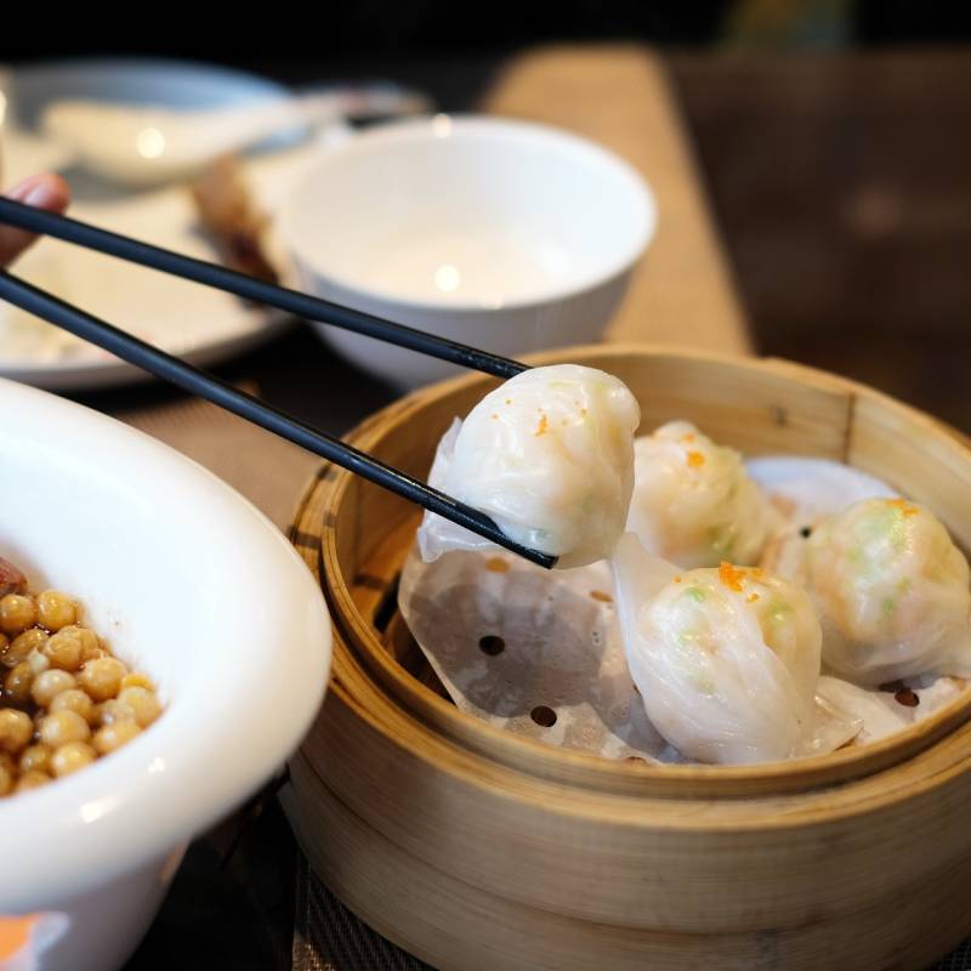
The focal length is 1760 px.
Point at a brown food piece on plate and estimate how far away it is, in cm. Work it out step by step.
Pixel: (233, 217)
Edges: (211, 164), (261, 279)
Span in the image = sqrt((261 - 211)^2 + (279 - 164)^2) = 125 px
Real span: about 3.8 cm
Distance from the camera = focal length * real span / span in the image = 1760 * 3.8 / 125 = 53.5 cm
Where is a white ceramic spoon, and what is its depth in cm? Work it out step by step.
Pixel: (198, 129)
Edges: (56, 140), (427, 103)
Span in the image = sqrt((427 - 56)^2 + (140 - 103)^2) = 373 px
Real span: about 12.7 cm
Distance from the camera = focal length * real span / span in the image = 1760 * 12.7 / 373 = 59.9 cm
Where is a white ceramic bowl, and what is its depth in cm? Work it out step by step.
Pixel: (469, 236)
Edges: (283, 239), (651, 232)
Span in the image = sqrt((651 - 283)^2 + (239 - 232)^2) = 368 px
Real span: about 11.0 cm
Distance from the camera = focal length * real span / span in the image = 1760 * 11.0 / 368 = 52.6 cm
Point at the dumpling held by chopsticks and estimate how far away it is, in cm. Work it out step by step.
Pixel: (543, 464)
Edges: (419, 541), (637, 405)
Span in the image = sqrt((637 - 419)^2 + (541 - 405)^2) = 257 px
Real span: about 5.1 cm
Distance from the camera = focal length * real span / span in the image = 1760 * 5.1 / 257 = 34.9 cm
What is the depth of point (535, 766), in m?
0.328
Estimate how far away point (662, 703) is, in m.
0.355
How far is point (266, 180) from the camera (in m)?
0.590
